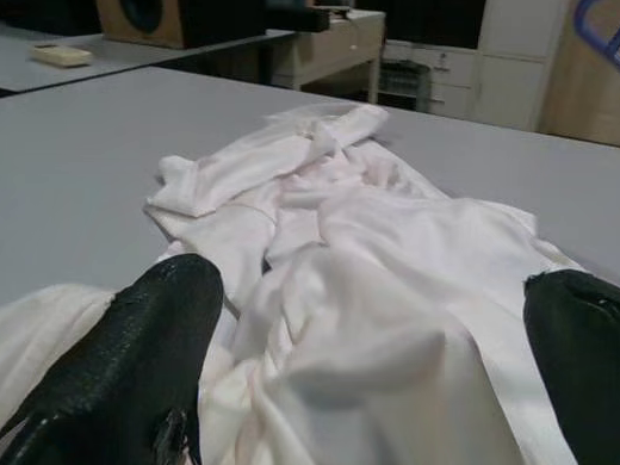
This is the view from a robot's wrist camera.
Input: So which is further, the cloth at (390, 270) or the surface at (304, 453)?
Output: cloth at (390, 270)
Input: In this picture, how far from the camera is the surface at (30, 247) in millimetres? Just the number.
Output: 312
Input: Check whether the distance from the camera to the surface at (367, 208) exceeds 110 mm. (yes/no)
Output: Yes.
Input: Along the viewing direction, how far away is the surface at (355, 397) in millimetres? Just the number.
Output: 124
Input: Range to the surface at (258, 26) in millimetres? Just the number.
Output: 1028
Input: What's the depth to the surface at (268, 231) in millimetres? Just the number.
Output: 302
Input: Taking depth into account, what's the distance between the cloth at (390, 270) and the surface at (258, 26) in millimetres? Just the number.
Output: 975
